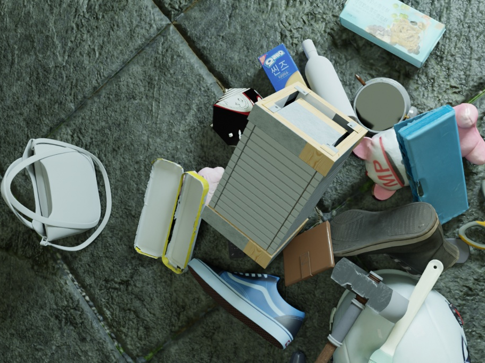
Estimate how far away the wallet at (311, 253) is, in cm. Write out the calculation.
Edges: (328, 221), (286, 285)
Real span across the line of sight ≈ 13.7 cm
Span in the image = √((328 - 286)² + (285 - 221)²) = 77 px
Focal length ≈ 490 px
Distance = focal length · real span / span in the image = 490 · 13.7 / 77 = 87.2 cm
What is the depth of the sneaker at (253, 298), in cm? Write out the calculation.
Edges: (191, 259), (295, 335)
Real span across the line of sight ≈ 24.3 cm
Span in the image = √((295 - 191)² + (335 - 259)²) = 129 px
Distance = focal length · real span / span in the image = 490 · 24.3 / 129 = 92.3 cm
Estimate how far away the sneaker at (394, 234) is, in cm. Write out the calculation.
Edges: (335, 257), (452, 243)
Real span across the line of sight ≈ 20.4 cm
Span in the image = √((452 - 335)² + (257 - 243)²) = 118 px
Distance = focal length · real span / span in the image = 490 · 20.4 / 118 = 84.7 cm
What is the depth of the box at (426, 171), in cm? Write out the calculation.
Edges: (423, 113), (451, 219)
Real span across the line of sight ≈ 17.8 cm
Span in the image = √((451 - 423)² + (219 - 113)²) = 110 px
Distance = focal length · real span / span in the image = 490 · 17.8 / 110 = 79.3 cm
